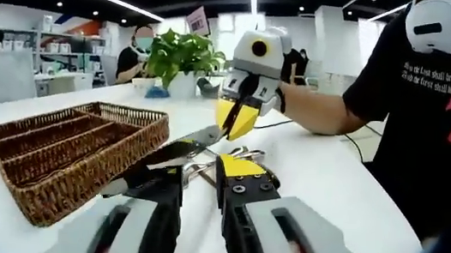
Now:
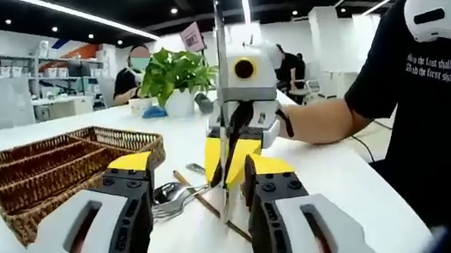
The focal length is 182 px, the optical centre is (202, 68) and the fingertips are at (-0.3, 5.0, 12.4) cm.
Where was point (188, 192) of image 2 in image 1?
[192, 169]
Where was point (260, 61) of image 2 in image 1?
[273, 44]
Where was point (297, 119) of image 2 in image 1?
[295, 101]
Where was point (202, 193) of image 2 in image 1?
[206, 170]
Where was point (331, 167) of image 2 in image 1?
[325, 157]
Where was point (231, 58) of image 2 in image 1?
[249, 37]
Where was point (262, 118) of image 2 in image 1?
[264, 92]
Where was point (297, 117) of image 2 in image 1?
[296, 99]
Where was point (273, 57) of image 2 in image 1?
[284, 42]
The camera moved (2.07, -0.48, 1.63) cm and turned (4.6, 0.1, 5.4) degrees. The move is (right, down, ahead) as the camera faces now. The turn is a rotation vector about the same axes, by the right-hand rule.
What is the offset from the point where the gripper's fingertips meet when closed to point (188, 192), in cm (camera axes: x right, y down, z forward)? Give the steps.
In image 1: (192, 169)
Lens distortion: too large to triangulate
Depth ≈ 21.0 cm
Right of the camera ≈ -2.0 cm
Down from the camera ≈ 17.4 cm
Offset = (right, down, depth) - fingertips = (-2.0, 17.4, 21.0) - (-0.3, 5.0, 12.4) = (-1.7, 12.4, 8.6) cm
Would closing now pinch that exact spot? no
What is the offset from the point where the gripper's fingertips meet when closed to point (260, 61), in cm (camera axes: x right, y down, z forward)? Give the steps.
In image 1: (273, 44)
Lens distortion: too large to triangulate
Depth ≈ 20.5 cm
Right of the camera ≈ 6.8 cm
Down from the camera ≈ -0.8 cm
Offset = (right, down, depth) - fingertips = (6.8, -0.8, 20.5) - (-0.3, 5.0, 12.4) = (7.1, -5.8, 8.1) cm
Would closing now pinch that exact spot? no
